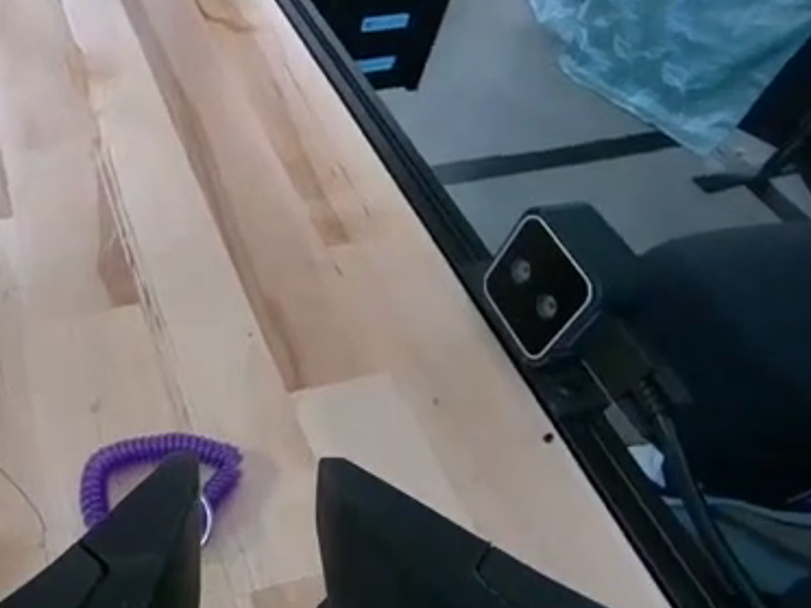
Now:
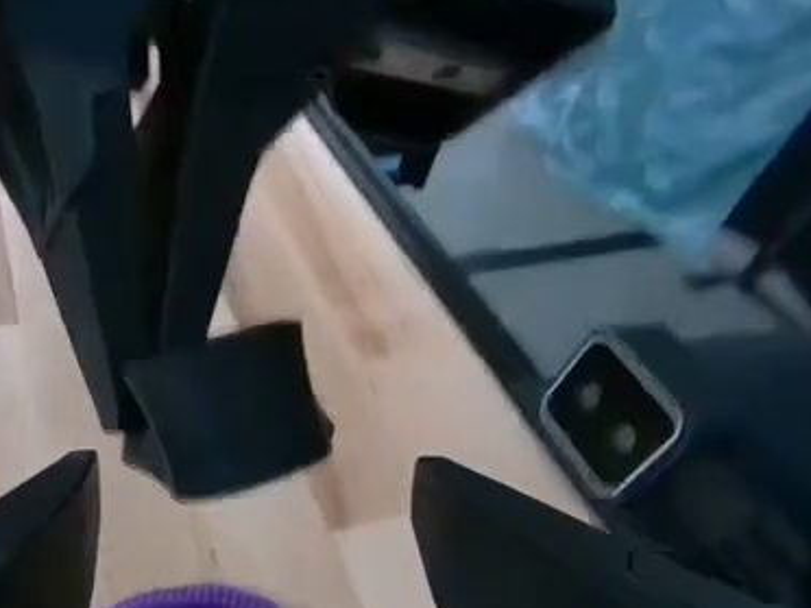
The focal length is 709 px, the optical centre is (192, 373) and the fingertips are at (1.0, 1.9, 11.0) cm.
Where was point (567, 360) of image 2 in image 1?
[506, 239]
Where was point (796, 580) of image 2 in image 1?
[675, 418]
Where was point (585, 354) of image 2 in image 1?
[520, 231]
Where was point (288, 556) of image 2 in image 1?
[251, 412]
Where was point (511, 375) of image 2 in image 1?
[464, 260]
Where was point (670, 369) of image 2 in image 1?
[589, 242]
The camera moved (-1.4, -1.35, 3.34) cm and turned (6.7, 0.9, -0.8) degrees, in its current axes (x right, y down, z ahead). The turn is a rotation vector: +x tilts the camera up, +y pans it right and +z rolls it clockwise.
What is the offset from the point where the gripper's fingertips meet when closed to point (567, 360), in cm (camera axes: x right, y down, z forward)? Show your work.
Match in image 1: (506, 239)
Lens distortion: small
With the camera's turn undone = (506, 239) rotated by (-6.7, -0.9, 0.8) degrees = (490, 328)
Disparity in x = 490 − 567 = -77 px
Pixels from centre = 490 − 192 = 298 px
Depth = (focal length × move right − pixels from centre × move ahead) / disparity = (709 × (-1.4) − 298 × 3.34) / (-77) = (-992.6 − 995.32) / (-77) = -1987.92 / (-77) = 25.8 cm
Right of the camera ≈ 13.8 cm
Down from the camera ≈ -0.5 cm
Offset = (right, down, depth) − fingertips = (13.8, -0.5, 25.8) − (1.0, 1.9, 11.0) = (12.8, -2.4, 14.8) cm
Would closing now pinch that exact spot? no
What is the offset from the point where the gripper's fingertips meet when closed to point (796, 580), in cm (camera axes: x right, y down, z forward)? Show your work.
Match in image 1: (675, 418)
Lens distortion: small
With the camera's turn undone = (675, 418) rotated by (-6.7, -0.9, 0.8) degrees = (665, 508)
Disparity in x = 665 − 796 = -131 px
Pixels from centre = 665 − 192 = 473 px
Depth = (focal length × move right − pixels from centre × move ahead) / disparity = (709 × (-1.4) − 473 × 3.34) / (-131) = (-992.6 − 1579.82) / (-131) = -2572.42 / (-131) = 19.6 cm
Right of the camera ≈ 17.0 cm
Down from the camera ≈ 5.8 cm
Offset = (right, down, depth) − fingertips = (17.0, 5.8, 19.6) − (1.0, 1.9, 11.0) = (16.0, 3.9, 8.6) cm
Would closing now pinch that exact spot? no
